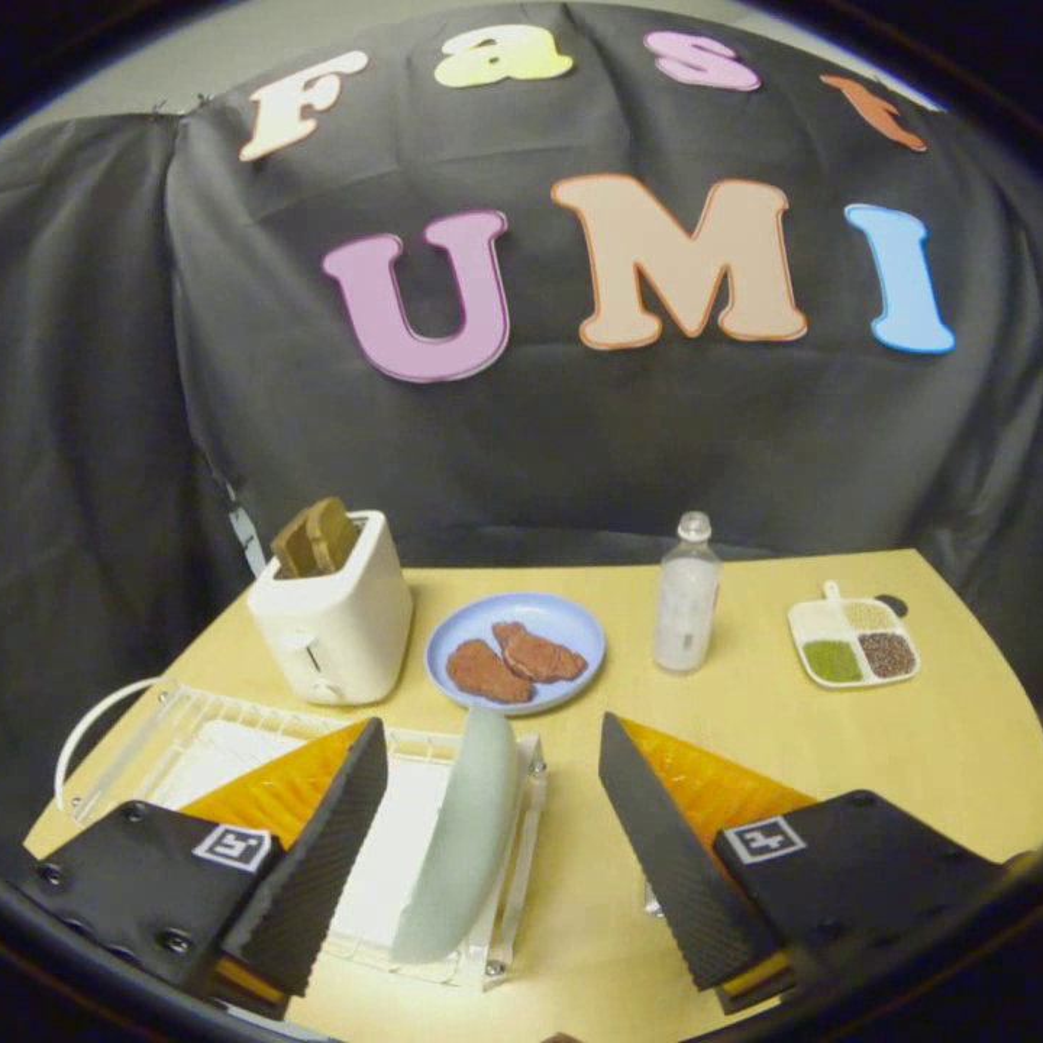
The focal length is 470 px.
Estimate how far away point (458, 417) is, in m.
0.763
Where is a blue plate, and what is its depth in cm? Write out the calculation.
Pixel: (554, 617)
Edges: (425, 654), (604, 654)
Apparent size = 604 - 425 = 179 px
Actual size ≈ 20.6 cm
Depth = focal length × actual size / apparent size = 470 × 20.6 / 179 = 54.1 cm
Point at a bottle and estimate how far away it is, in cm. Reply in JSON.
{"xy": [688, 567], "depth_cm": 42.1}
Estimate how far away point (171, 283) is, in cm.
60.8
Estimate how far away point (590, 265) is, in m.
0.571
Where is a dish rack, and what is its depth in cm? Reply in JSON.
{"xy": [219, 733], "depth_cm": 43.1}
